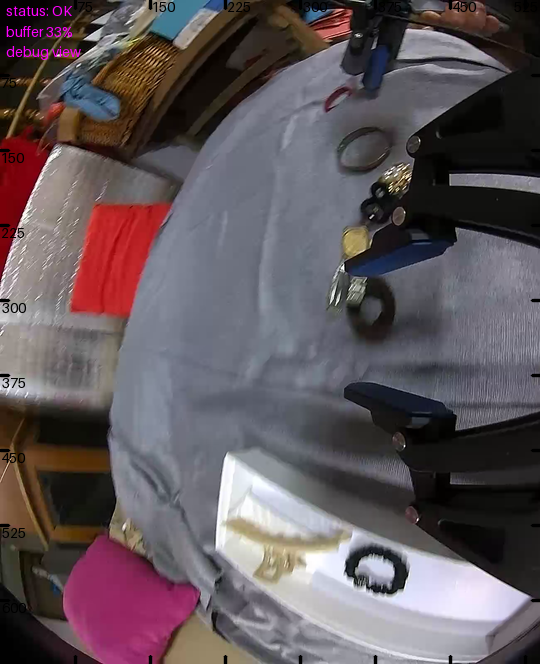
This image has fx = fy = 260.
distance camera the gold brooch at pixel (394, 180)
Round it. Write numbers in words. seventeen centimetres
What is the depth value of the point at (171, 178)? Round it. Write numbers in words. ninety-one centimetres
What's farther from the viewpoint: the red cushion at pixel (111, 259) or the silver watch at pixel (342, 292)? the red cushion
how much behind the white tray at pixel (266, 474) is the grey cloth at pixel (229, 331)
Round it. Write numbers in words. thirteen centimetres
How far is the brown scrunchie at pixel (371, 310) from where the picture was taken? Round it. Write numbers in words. eighteen centimetres
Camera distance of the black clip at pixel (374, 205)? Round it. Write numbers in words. eighteen centimetres
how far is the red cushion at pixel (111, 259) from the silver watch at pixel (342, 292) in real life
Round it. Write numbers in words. eighty centimetres
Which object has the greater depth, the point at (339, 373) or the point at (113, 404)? the point at (113, 404)
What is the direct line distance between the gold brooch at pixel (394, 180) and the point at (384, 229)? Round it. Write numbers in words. thirteen centimetres
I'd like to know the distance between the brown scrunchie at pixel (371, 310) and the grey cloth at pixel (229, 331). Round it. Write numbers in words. nineteen centimetres
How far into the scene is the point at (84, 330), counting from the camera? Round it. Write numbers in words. seventy-three centimetres
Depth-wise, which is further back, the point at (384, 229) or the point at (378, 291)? the point at (378, 291)
